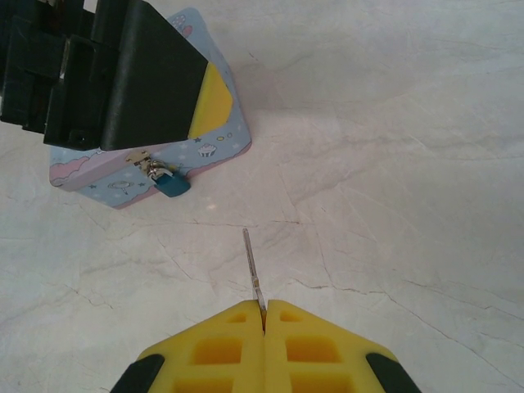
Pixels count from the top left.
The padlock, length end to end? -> 4.3 cm
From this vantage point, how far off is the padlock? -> 30.0 cm
